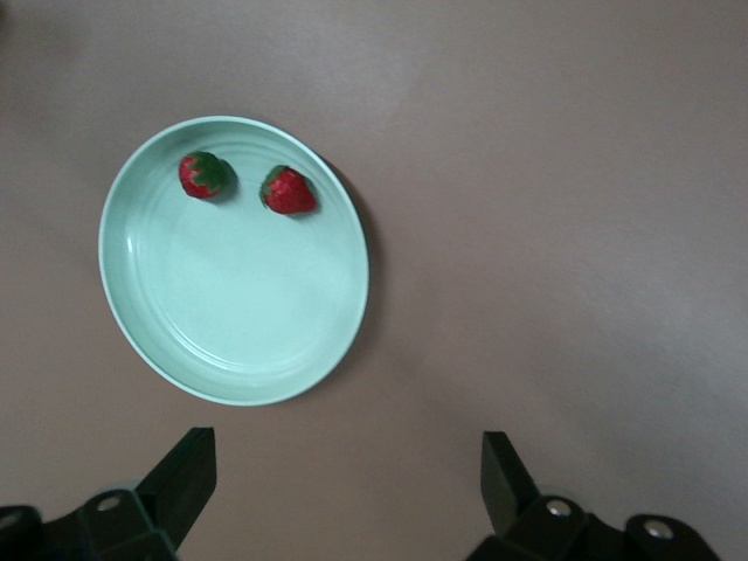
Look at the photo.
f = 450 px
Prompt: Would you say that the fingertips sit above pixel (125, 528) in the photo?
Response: Yes.

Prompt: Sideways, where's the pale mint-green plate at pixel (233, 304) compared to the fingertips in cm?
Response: I'd say 9.7cm left.

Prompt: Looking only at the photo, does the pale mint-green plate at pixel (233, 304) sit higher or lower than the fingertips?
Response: In the photo, the pale mint-green plate at pixel (233, 304) appears higher than the fingertips.

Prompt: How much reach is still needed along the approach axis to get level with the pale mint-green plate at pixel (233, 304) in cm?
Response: 17.4cm along the approach axis.

